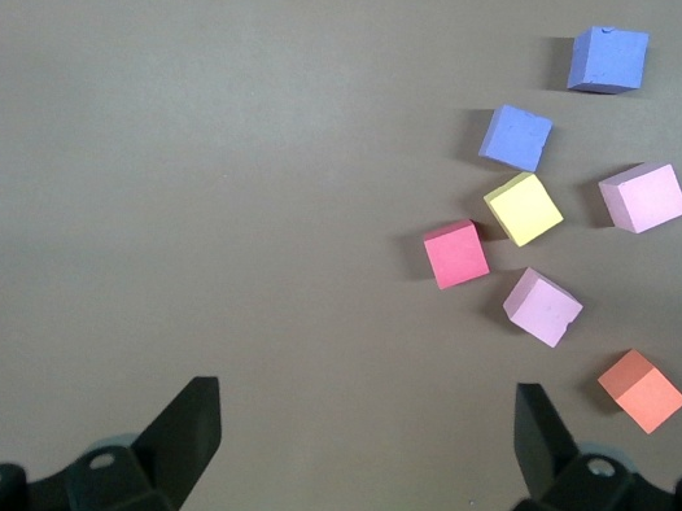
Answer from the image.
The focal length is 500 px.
**If the arm must approach the pink block seen at (538, 304) from the side without crossing over the purple-ish block seen at (645, 199) in the image, should it come from the left or right?
1: right 2: left**
2: left

**Suppose someone rolled the pink block seen at (538, 304) directly at the purple-ish block seen at (645, 199). Would it head toward the right or left of the photo?
1: left 2: right**
2: right

